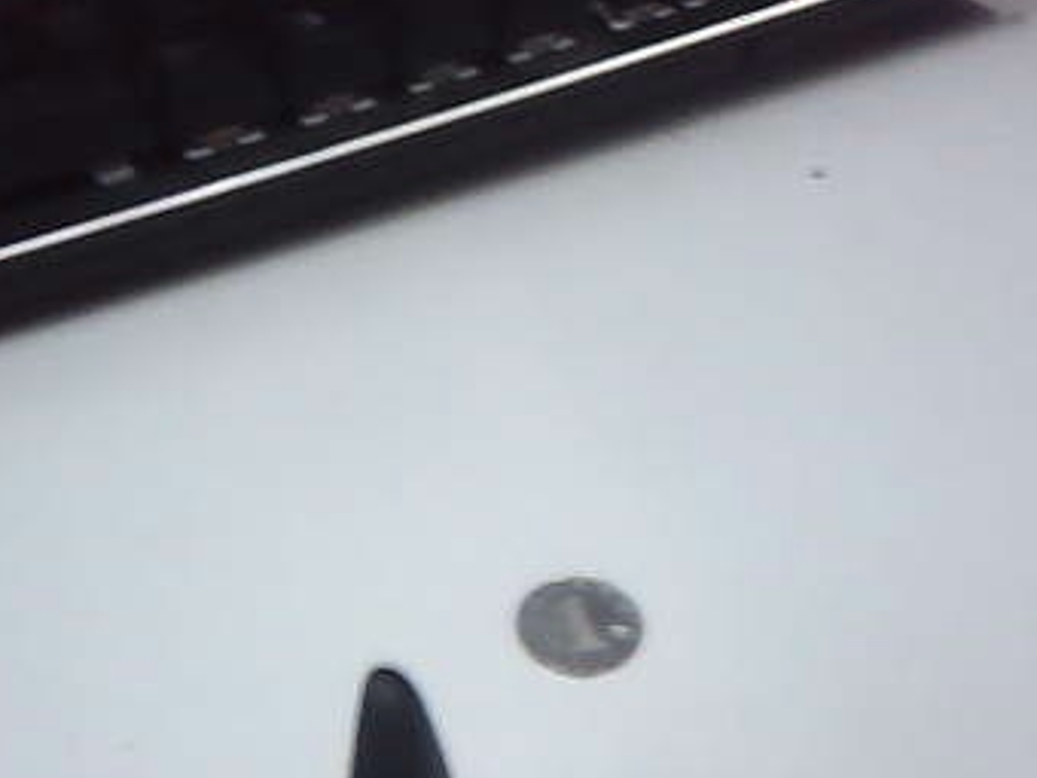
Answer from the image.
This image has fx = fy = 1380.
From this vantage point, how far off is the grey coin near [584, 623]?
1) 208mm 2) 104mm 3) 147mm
1) 208mm
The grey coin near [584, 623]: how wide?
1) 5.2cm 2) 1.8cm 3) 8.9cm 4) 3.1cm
2) 1.8cm
